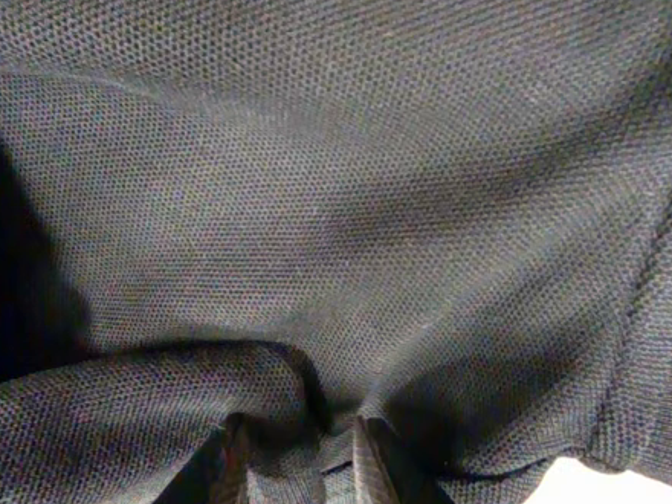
please estimate depth for the spot at (640,347)
Answer in centimetres. A rough figure will do.
=> ~9 cm.
From this vantage point, how far off is the spot at (17,263)? Answer in centimetres. A rough figure will do.
=> ~11 cm.
The spot at (348,410) is how far from the camera? Answer in centimetres. A rough figure will do.
=> ~11 cm.
Of the spot at (487,355) and the spot at (542,109), which is a longer way from the camera?
=> The spot at (487,355).
What depth would a depth sensor at the camera report for the clothes at (284,213)? Answer in centimetres. A rough figure will do.
=> ~9 cm.
Distance of the spot at (396,180) from the lens? Answer in centimetres. A rough figure will do.
=> ~9 cm.
What depth would a depth sensor at the camera report for the spot at (3,413)? Answer in centimetres. A rough figure will do.
=> ~9 cm.
How far is the spot at (487,355) located from the clothes at (284,213)? Answer in centimetres. A rough figure will do.
=> ~5 cm.
